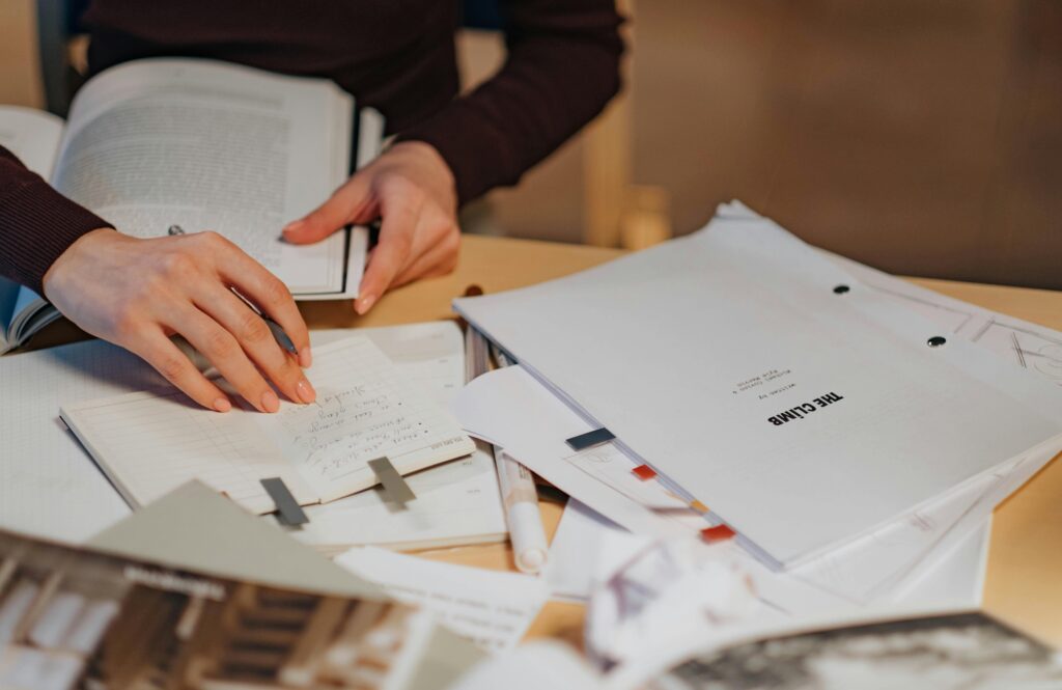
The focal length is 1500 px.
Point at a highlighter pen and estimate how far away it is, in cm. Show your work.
Position in the image: (512, 478)
Endpoints: (470, 326), (537, 572)
Span in the image = sqrt((537 - 470)**2 + (572 - 326)**2) = 255 px
Real span ~ 10.8 cm
Distance = focal length * real span / span in the image = 1500 * 10.8 / 255 = 63.5 cm
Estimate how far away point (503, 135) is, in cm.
99.0
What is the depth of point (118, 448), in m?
0.660
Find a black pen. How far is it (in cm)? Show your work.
Position in the image: (264, 316)
Endpoints: (170, 225), (298, 353)
Span in the image = sqrt((298 - 170)**2 + (353 - 225)**2) = 181 px
Real span ~ 8.7 cm
Distance = focal length * real span / span in the image = 1500 * 8.7 / 181 = 72.1 cm
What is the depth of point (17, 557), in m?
0.546
